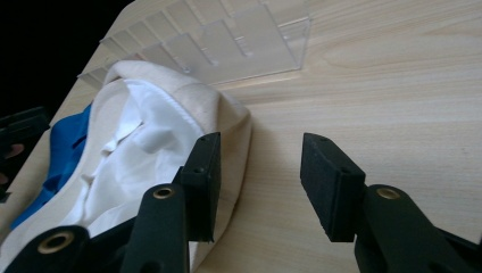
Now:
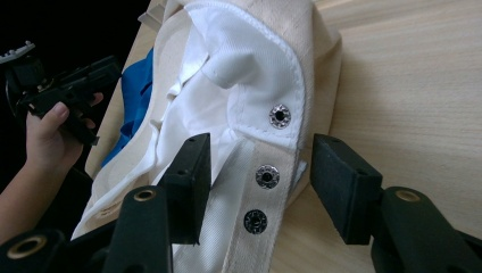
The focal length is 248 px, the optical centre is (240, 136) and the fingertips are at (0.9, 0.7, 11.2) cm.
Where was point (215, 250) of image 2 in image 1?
out of view
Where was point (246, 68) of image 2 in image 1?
[169, 137]
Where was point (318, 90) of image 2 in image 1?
[232, 152]
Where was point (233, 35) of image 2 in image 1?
[159, 115]
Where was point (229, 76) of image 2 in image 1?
[153, 145]
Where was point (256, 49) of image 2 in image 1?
[174, 126]
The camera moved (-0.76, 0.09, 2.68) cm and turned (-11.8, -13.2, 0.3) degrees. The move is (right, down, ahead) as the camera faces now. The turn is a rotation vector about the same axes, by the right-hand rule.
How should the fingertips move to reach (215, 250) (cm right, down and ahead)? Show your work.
In image 1: out of view, so can't triangulate
Depth ~ 9.0 cm
Right of the camera = (x - centre x) * depth / focal length = (215 - 240) * 9.0 / 248 = -0.9 cm
Down from the camera = (y - centre y) * depth / focal length = (250 - 136) * 9.0 / 248 = 4.1 cm
From the fingertips = (right, down, depth) - fingertips = (-0.9, 4.1, 9.0) - (0.9, 0.7, 11.2) = (-1.8, 3.4, -2.2) cm
If I closed now, would that point be between the fingertips? no
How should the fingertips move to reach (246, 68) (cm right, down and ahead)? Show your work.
In image 1: (169, 137)
Lens distortion: small
With the camera's turn undone = (169, 137) rotated by (11.8, 13.2, -0.3) degrees = (227, 86)
Shift in x = 227 - 246 = -19 px
Pixels from centre = 227 - 240 = -13 px
Depth = (focal length * move right - pixels from centre * move ahead) / shift = (248 * (-0.76) - (-13) * 2.68) / (-19) = (-188.48 - (-34.84)) / (-19) = -153.64 / (-19) = 8.1 cm
Right of the camera = (x - centre x) * depth / focal length = (246 - 240) * 8.1 / 248 = 0.2 cm
Down from the camera = (y - centre y) * depth / focal length = (68 - 136) * 8.1 / 248 = -2.2 cm
From the fingertips = (right, down, depth) - fingertips = (0.2, -2.2, 8.1) - (0.9, 0.7, 11.2) = (-0.7, -2.9, -3.1) cm
If I closed now, would that point be between the fingertips? no
